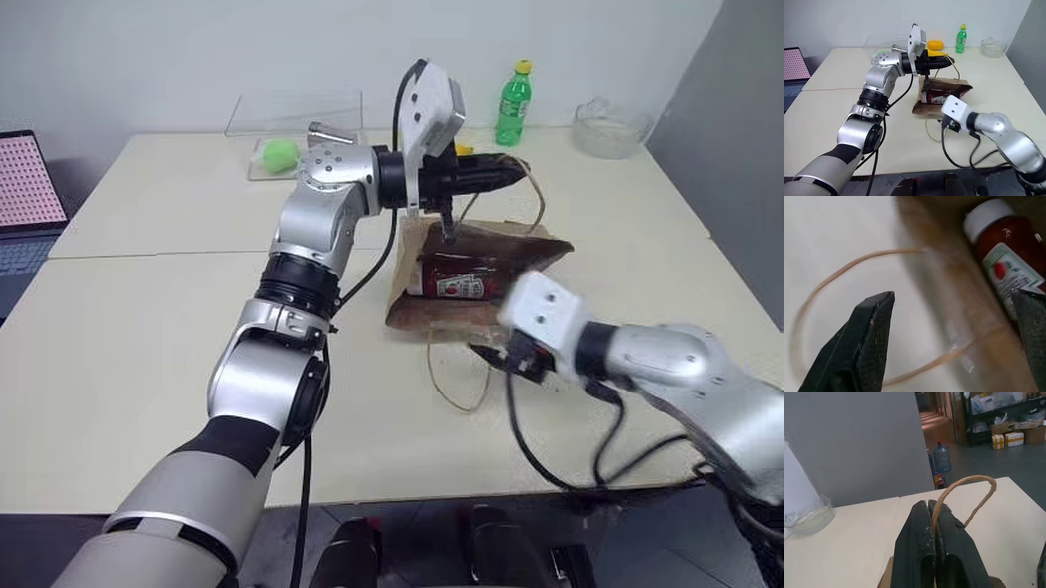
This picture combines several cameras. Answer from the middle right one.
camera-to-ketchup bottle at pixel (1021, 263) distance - 17 cm
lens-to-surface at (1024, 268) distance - 16 cm
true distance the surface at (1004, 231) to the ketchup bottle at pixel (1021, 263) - 3 cm
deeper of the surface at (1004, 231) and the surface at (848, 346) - the surface at (1004, 231)
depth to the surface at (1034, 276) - 16 cm
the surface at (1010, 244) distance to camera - 17 cm
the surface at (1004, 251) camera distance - 17 cm
